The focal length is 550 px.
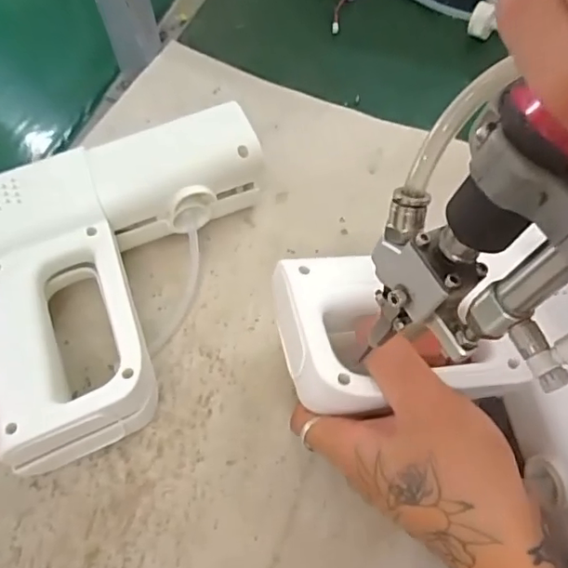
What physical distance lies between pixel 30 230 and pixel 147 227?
0.231 feet

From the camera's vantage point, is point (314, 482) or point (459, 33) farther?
point (459, 33)

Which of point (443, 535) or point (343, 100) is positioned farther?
point (343, 100)

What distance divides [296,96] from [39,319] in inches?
10.80

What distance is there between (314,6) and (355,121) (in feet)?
0.477

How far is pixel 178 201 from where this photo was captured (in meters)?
0.356

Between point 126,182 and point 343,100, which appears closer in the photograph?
point 126,182

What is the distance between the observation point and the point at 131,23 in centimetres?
43.8

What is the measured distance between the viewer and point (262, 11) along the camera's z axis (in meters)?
0.520

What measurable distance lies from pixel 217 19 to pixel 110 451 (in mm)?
384

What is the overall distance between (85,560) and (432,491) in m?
0.200

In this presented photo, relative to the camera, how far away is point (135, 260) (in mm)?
391

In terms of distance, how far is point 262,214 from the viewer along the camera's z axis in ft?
1.341

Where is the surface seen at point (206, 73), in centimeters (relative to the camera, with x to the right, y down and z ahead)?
(-6.4, -17.3, 47.5)

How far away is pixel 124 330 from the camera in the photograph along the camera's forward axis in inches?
12.14

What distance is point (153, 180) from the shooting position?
0.353 meters

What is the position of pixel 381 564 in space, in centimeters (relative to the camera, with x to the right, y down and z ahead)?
(5.5, 15.8, 29.4)

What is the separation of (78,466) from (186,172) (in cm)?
19.2

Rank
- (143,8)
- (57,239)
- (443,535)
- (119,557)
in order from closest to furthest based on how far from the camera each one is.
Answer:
(443,535)
(119,557)
(57,239)
(143,8)

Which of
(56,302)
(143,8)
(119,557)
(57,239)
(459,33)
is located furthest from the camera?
(459,33)

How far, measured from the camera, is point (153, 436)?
0.336m

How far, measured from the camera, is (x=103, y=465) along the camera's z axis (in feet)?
1.071

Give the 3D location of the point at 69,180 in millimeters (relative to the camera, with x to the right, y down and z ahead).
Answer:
(-131, -62, 346)
